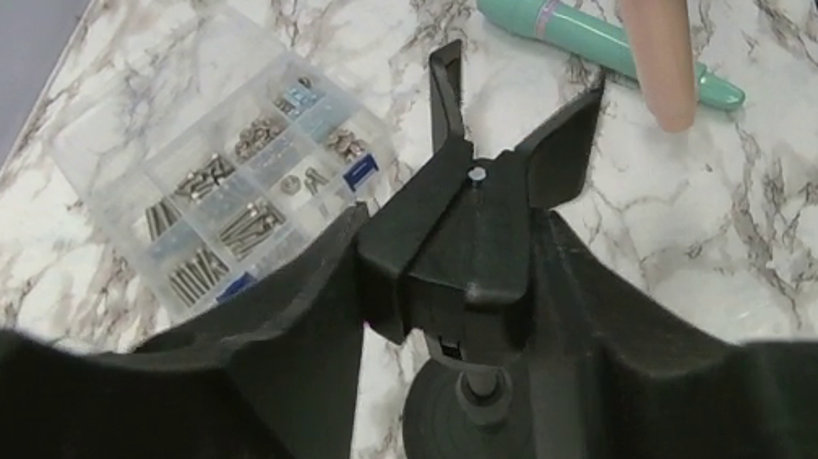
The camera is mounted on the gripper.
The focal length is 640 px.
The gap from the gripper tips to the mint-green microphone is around 16.3 inches.
